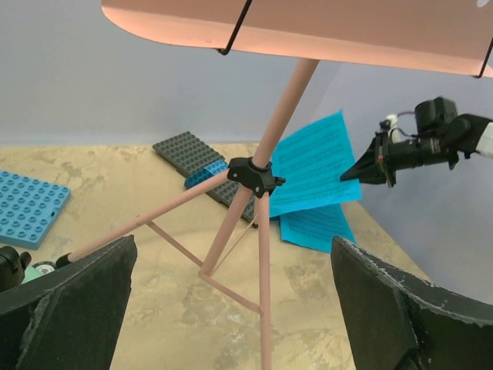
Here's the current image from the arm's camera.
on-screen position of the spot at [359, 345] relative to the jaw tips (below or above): Below.
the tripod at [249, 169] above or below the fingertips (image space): Above.
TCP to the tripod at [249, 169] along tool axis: 19.3 cm.
